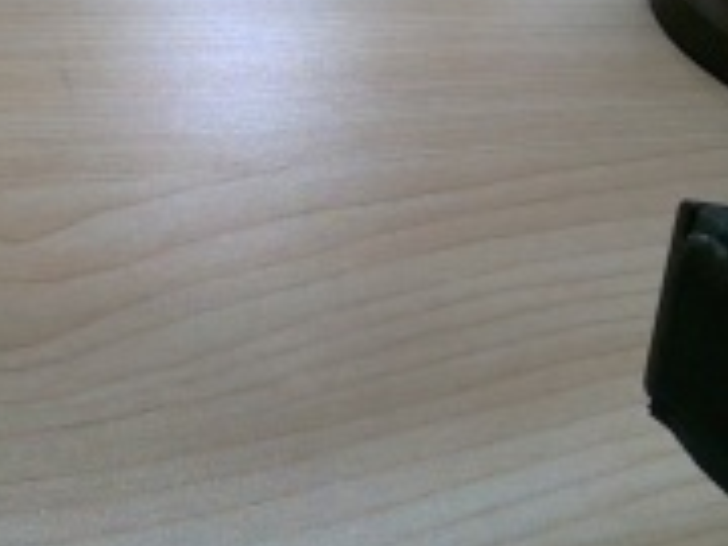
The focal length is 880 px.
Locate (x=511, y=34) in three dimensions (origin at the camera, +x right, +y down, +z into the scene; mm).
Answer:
(38, -63, 241)

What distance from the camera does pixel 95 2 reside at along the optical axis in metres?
0.216

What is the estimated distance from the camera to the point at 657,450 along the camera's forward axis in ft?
0.514

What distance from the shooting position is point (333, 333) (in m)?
0.158

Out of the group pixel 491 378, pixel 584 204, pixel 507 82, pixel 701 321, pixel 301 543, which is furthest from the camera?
pixel 507 82

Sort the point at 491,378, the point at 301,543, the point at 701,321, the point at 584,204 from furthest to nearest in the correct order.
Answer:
the point at 584,204 → the point at 491,378 → the point at 301,543 → the point at 701,321

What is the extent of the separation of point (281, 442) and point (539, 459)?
0.042 m

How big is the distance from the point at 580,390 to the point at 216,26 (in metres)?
0.124

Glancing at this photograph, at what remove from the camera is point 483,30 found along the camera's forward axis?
24.1 cm

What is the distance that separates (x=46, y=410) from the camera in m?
0.134

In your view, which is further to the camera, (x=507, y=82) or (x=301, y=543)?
(x=507, y=82)

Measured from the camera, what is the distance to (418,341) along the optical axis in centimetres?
16.1

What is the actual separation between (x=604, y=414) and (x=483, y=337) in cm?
2.3

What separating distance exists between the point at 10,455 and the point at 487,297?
91 millimetres

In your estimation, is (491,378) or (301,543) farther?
(491,378)

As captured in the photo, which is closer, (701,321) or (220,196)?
(701,321)

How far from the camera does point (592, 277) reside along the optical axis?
0.182m

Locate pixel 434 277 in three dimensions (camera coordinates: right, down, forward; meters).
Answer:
(0.012, 0.001, 0.173)

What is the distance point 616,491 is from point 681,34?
0.483 feet

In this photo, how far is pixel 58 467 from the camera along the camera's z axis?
0.128m

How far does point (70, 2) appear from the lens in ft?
0.701

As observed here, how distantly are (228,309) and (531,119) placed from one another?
9.6cm

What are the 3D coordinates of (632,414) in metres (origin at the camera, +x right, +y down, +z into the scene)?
(0.044, 0.024, 0.161)
